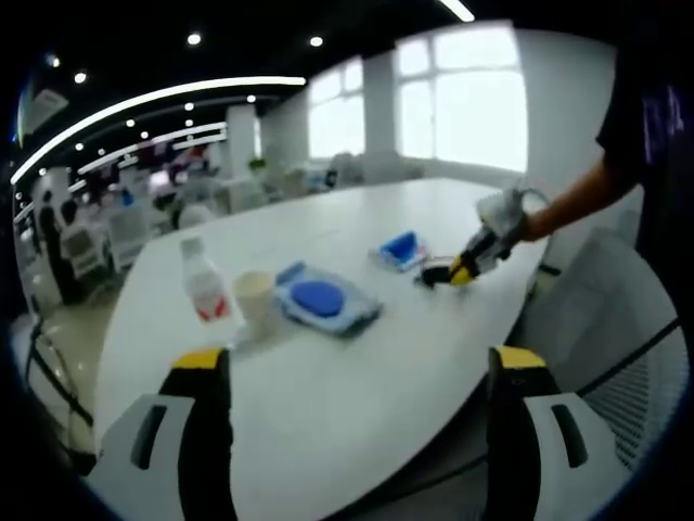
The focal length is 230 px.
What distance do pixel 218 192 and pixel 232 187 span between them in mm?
216

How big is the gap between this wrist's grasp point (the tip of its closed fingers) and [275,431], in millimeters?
170

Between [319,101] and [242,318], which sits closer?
[242,318]

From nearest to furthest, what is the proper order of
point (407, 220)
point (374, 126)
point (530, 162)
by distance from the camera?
point (407, 220) → point (530, 162) → point (374, 126)

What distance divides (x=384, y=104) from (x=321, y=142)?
5.351 feet

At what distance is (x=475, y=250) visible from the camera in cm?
37.7

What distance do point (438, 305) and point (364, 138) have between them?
3289mm

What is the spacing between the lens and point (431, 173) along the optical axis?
255.2 cm

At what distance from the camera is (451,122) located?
6.903 ft

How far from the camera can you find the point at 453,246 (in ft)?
1.958

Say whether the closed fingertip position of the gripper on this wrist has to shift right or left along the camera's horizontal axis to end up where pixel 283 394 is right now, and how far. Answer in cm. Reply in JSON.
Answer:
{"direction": "left", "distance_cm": 8.3}

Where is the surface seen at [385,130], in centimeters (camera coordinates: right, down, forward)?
(40.4, -168.7, 280.8)

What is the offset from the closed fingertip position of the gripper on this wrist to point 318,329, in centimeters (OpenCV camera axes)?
(-5.5, 6.3, 21.2)

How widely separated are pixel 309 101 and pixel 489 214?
470.7 cm

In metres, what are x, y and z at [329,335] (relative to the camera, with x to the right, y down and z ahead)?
(-0.039, 0.119, 0.324)

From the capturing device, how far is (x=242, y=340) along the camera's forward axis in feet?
1.007

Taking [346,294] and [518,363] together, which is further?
[346,294]

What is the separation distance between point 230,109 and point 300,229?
536.4cm

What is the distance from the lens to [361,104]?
2.957 metres

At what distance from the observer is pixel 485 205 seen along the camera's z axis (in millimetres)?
322

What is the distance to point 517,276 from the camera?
437 mm

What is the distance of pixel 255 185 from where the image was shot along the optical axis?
2.829m

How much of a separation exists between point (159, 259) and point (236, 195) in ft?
8.107

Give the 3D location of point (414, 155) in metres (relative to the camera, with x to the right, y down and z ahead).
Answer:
(0.740, -1.242, 2.646)

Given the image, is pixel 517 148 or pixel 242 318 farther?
pixel 517 148

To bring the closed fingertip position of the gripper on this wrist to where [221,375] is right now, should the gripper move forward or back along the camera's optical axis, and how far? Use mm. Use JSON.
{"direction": "back", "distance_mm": 51}

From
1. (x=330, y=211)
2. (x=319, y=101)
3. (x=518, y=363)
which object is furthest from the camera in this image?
(x=319, y=101)
